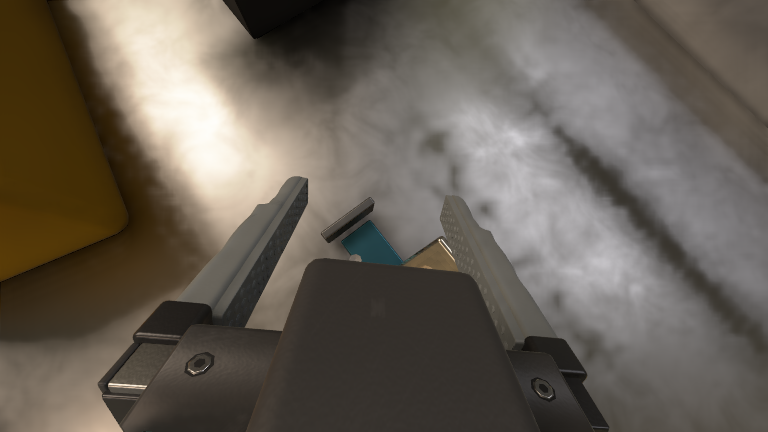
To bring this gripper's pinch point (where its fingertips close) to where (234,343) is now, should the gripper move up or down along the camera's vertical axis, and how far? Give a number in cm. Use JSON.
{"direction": "down", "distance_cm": 3.6}

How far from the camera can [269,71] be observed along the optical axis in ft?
1.021

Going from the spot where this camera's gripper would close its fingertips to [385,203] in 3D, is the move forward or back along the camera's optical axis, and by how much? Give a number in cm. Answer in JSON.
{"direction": "forward", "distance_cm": 12.2}

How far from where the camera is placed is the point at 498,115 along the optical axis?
0.327m

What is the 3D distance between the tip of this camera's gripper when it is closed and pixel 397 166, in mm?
141

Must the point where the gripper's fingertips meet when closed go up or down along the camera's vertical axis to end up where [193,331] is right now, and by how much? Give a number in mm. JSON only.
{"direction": "down", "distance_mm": 34}

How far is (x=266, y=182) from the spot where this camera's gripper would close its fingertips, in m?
0.164

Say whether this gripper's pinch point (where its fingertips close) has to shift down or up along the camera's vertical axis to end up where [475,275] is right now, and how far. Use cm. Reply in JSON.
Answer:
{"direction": "down", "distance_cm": 3.4}

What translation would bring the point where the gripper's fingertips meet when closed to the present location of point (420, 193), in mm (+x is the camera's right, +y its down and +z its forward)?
(43, -14, 128)

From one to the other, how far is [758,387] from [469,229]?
0.409 m

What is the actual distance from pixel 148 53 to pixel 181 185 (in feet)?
0.517

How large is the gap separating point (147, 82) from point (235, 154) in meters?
0.124

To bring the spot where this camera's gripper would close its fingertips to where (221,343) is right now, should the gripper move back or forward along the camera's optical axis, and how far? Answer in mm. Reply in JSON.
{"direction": "back", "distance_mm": 112}

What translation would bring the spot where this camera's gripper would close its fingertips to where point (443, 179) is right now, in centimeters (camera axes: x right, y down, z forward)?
(6.9, -2.9, 13.4)

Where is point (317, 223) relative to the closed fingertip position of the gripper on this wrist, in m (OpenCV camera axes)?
(-0.062, 0.018, 0.111)

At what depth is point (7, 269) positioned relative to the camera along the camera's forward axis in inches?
8.54

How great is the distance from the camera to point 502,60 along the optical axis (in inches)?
13.56

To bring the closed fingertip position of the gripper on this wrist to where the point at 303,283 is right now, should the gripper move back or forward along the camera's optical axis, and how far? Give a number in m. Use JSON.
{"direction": "back", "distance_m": 0.124}

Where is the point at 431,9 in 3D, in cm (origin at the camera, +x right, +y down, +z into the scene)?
(5.9, -25.8, 35.1)

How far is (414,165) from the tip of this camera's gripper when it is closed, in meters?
0.147
